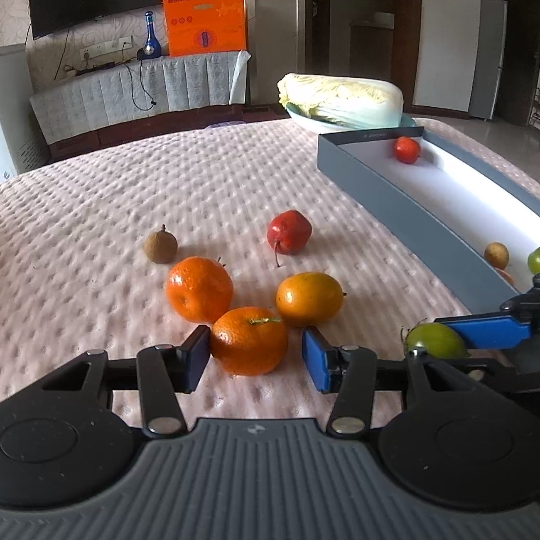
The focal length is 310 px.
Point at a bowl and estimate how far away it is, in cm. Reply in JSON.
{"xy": [315, 125], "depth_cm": 38.2}
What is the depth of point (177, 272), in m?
0.17
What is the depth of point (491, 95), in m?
2.24
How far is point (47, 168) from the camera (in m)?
0.40
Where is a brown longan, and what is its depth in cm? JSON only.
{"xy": [160, 247], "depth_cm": 22.0}
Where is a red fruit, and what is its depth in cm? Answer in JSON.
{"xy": [289, 232], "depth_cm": 21.7}
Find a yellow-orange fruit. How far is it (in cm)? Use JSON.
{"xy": [308, 298], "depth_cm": 16.9}
